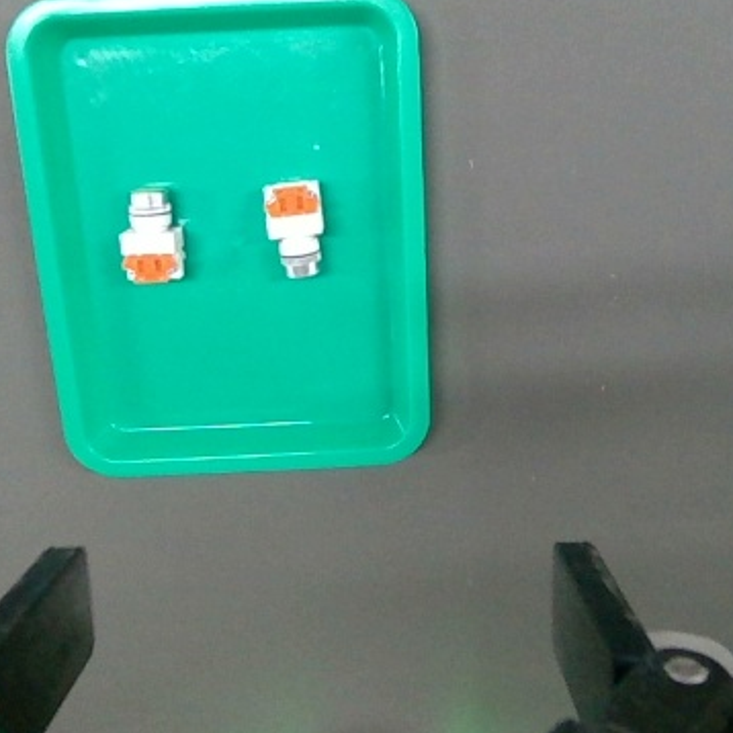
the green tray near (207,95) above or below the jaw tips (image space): above
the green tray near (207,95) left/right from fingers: 4.1 inches left
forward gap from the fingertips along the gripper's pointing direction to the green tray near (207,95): 15.3 inches
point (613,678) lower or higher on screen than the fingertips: lower
